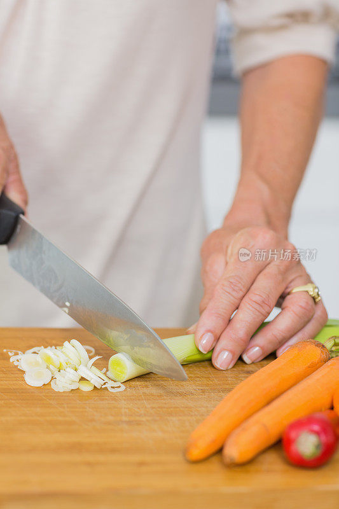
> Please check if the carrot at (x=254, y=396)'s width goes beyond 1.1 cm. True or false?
true
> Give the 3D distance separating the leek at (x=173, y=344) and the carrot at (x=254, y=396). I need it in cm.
13 cm
